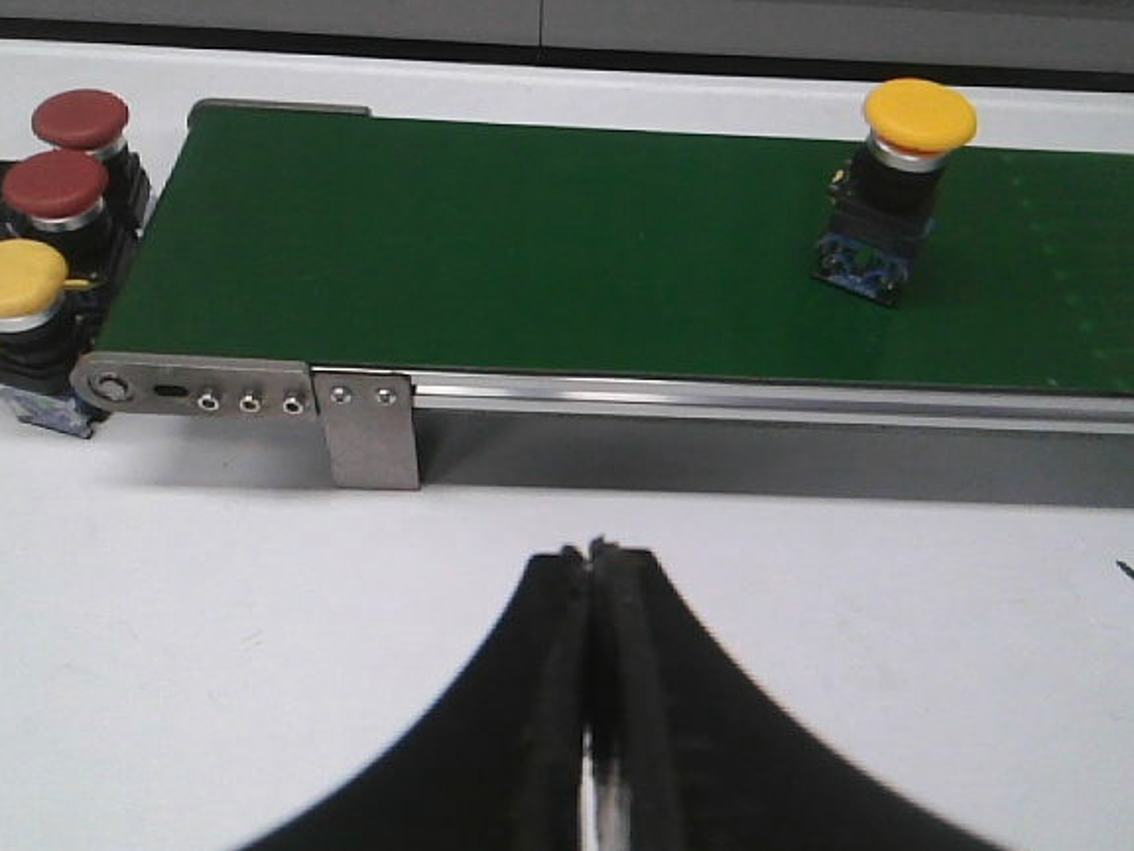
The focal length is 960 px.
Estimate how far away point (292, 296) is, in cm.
35.9
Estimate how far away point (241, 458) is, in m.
0.395
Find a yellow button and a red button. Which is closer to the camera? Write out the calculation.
Yellow button: at (926, 117), depth: about 33.4 cm
Red button: at (60, 182), depth: about 38.3 cm
Comparison: 33.4 < 38.3
Closer to the camera: yellow button
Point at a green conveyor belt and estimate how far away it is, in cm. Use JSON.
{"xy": [317, 239], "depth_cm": 38.1}
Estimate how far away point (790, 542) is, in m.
0.387
